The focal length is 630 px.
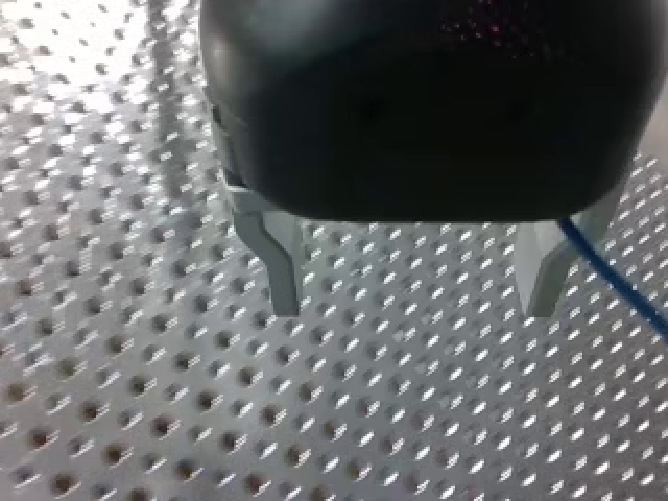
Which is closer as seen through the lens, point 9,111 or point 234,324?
point 234,324

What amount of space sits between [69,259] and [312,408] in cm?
12.5

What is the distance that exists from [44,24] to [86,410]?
0.210 metres

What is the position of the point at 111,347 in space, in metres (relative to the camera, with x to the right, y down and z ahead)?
(-0.094, 0.041, 0.273)

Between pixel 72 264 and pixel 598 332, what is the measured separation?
278mm

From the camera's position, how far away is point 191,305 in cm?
29.2

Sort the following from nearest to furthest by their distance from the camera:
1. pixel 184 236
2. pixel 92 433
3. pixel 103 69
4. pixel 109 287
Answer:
pixel 92 433, pixel 109 287, pixel 184 236, pixel 103 69

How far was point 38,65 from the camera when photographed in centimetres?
33.3

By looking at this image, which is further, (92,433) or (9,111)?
(9,111)

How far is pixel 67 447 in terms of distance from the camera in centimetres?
24.9

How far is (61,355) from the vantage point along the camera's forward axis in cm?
26.5

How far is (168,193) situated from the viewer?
31.8cm

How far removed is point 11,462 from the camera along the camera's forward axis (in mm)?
241

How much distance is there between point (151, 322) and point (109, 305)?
1.9cm

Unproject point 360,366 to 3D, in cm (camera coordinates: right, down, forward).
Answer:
(1.3, 5.6, 30.2)

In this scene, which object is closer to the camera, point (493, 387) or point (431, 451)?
point (431, 451)

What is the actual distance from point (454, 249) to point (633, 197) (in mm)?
156

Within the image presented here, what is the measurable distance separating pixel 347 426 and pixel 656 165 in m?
0.310

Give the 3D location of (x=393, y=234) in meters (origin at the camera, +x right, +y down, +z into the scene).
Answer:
(0.033, -0.009, 0.347)

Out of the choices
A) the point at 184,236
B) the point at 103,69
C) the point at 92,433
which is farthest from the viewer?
the point at 103,69

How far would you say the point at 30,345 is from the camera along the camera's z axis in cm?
26.4

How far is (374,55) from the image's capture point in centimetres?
7.3

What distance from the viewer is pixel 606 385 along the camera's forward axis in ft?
1.116
